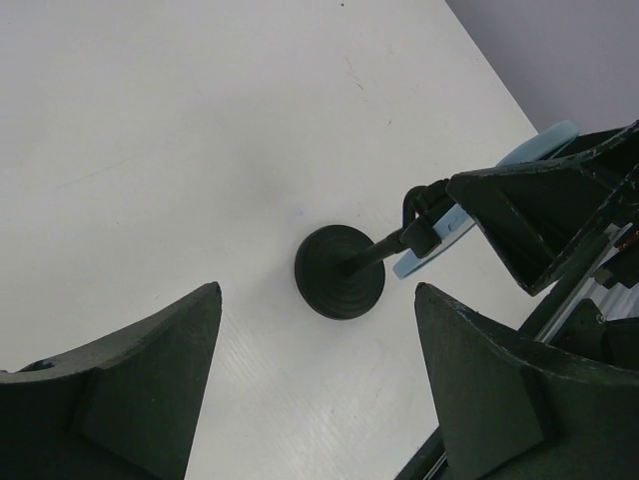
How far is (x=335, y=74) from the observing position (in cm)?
54.9

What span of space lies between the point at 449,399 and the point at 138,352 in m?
0.083

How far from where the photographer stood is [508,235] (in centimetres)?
20.2

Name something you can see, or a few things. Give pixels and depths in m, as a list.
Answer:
- phone stand (339, 272): 0.451 m

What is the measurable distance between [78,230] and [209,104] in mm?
203

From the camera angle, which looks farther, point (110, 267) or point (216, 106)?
point (216, 106)

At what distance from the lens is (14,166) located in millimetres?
368

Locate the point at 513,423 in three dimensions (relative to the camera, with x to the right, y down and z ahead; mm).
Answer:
(36, 34, 73)

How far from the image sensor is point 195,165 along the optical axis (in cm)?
43.6

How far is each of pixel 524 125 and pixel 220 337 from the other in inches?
24.38

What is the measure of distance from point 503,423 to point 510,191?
145mm

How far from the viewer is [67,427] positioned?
6.1cm

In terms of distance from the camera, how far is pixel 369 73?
0.575m

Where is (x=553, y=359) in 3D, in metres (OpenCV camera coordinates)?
(0.046, 0.022, 0.077)

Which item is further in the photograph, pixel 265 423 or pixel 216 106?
pixel 216 106

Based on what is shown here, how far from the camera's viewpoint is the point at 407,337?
0.479 metres

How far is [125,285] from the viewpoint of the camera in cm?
37.6

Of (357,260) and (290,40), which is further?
(290,40)
